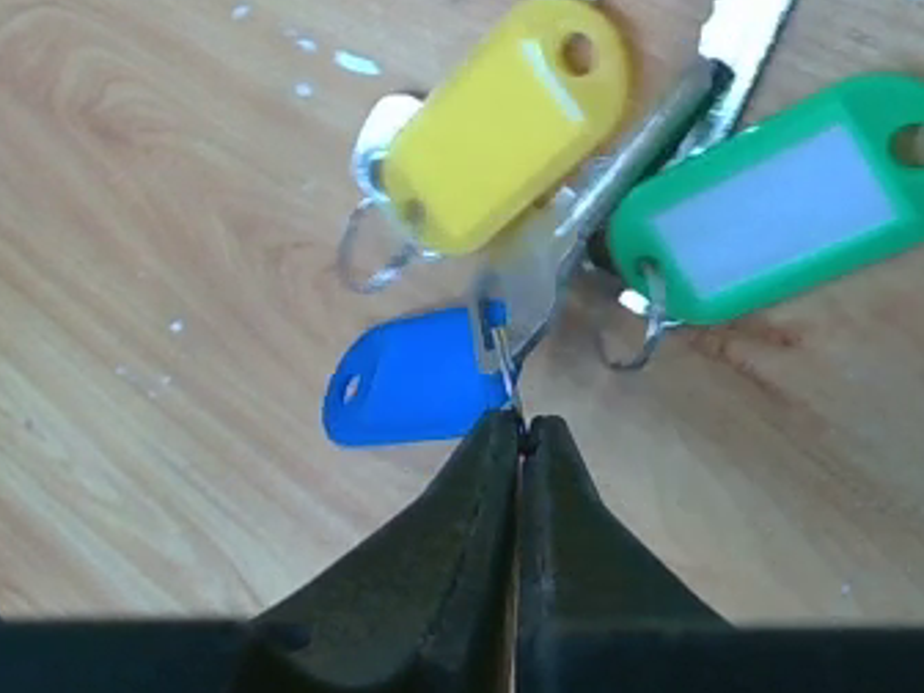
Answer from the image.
Is the blue-tagged key at (408, 380)'s center x pixel coordinate greater than the green-tagged key at (793, 199)'s? No.
If a flashlight at the blue-tagged key at (408, 380) were aimed straight at the green-tagged key at (793, 199), which way across the photo would its beam point, right or left? Right.
